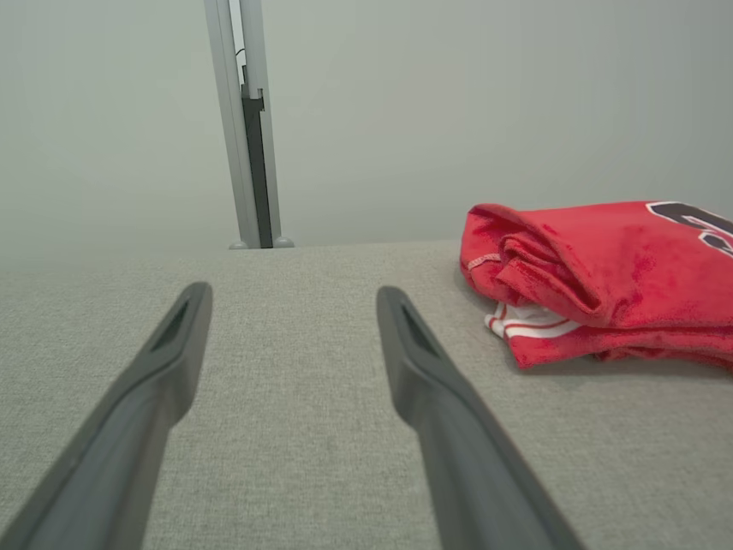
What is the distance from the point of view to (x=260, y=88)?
646 mm

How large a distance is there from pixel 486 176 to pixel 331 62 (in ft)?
1.04

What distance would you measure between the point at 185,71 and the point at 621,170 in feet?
2.40

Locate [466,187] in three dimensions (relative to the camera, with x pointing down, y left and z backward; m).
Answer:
(-0.151, -0.167, -0.751)

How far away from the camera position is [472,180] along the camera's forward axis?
2.450 feet

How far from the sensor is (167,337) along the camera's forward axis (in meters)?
0.08

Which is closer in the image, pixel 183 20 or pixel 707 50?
pixel 183 20

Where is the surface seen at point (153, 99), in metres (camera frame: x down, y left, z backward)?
(-0.282, 0.339, -0.623)

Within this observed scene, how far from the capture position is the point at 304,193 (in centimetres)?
73.4

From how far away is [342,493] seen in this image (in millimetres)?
195

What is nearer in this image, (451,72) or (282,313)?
(282,313)

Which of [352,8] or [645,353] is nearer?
[645,353]

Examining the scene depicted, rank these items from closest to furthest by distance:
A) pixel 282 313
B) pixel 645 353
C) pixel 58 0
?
pixel 645 353, pixel 282 313, pixel 58 0

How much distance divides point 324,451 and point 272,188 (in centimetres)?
58.3

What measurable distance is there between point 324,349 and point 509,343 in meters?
0.12

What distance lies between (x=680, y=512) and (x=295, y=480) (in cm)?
17.2

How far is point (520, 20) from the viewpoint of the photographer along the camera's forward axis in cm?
64.4

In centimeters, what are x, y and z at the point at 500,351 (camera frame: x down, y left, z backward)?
(5.0, -8.6, -29.0)

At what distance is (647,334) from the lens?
0.856ft

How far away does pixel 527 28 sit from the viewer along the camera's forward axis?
0.65 meters

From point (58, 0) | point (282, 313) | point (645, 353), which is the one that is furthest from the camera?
point (58, 0)

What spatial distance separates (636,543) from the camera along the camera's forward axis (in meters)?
0.19

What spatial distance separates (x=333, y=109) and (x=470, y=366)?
52.5 cm
